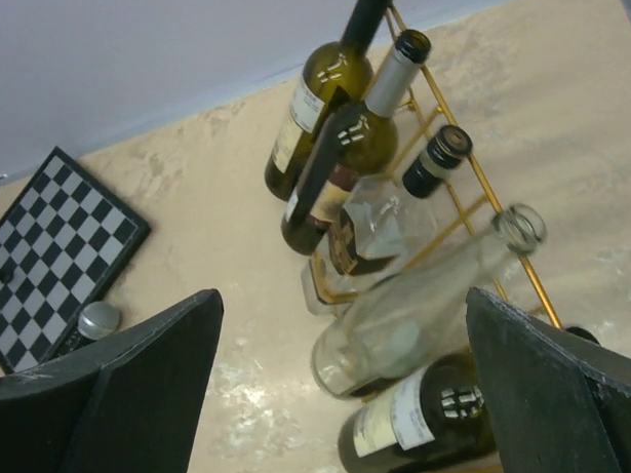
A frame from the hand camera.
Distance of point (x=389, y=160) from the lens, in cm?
41.6
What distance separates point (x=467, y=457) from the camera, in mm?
302
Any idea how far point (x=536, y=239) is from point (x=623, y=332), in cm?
25.4
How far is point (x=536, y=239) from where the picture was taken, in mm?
254
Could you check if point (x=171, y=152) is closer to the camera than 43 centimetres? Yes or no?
No.
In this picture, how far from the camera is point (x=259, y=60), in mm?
712
